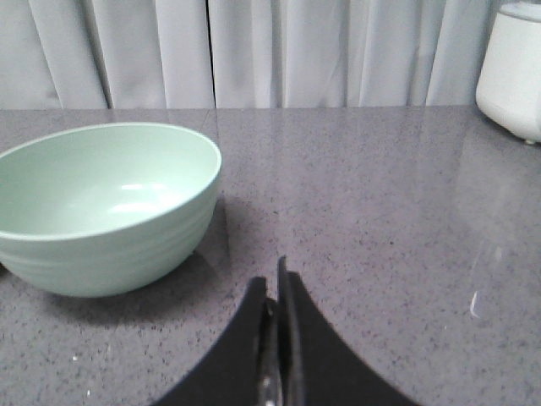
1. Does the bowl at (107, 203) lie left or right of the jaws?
left
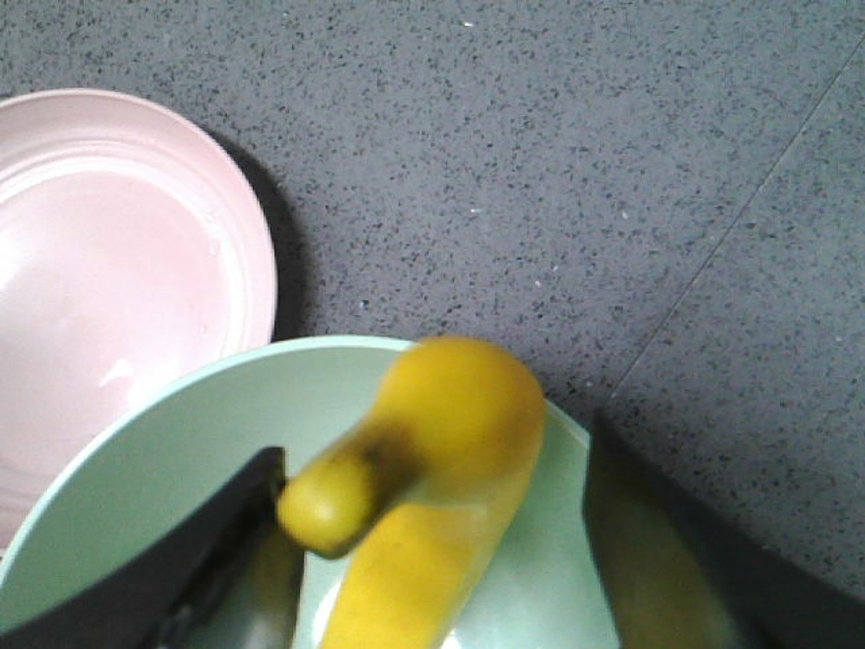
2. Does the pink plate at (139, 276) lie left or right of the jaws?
left
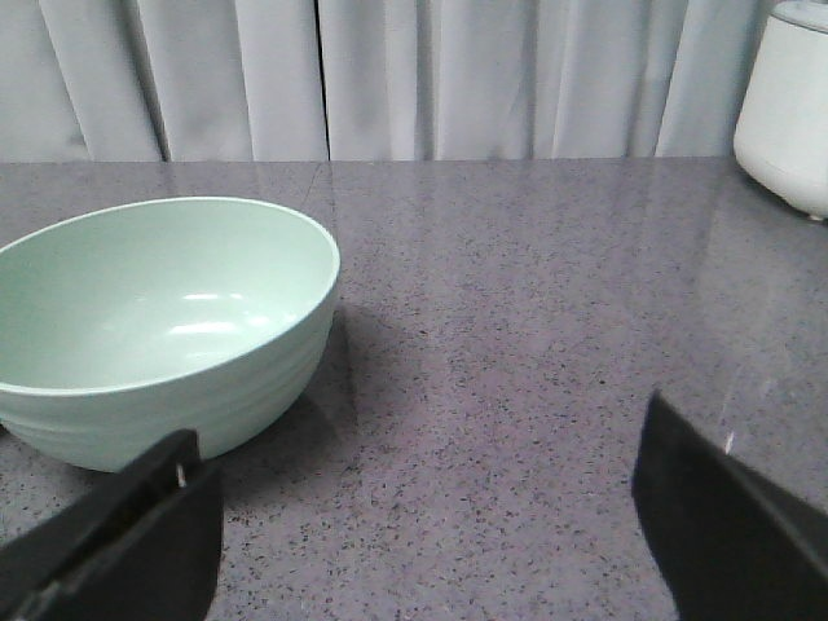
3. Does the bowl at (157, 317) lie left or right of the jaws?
left
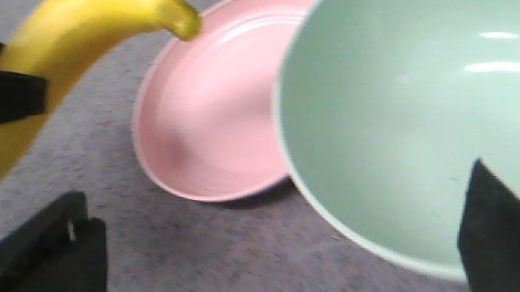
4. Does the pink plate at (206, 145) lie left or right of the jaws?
left
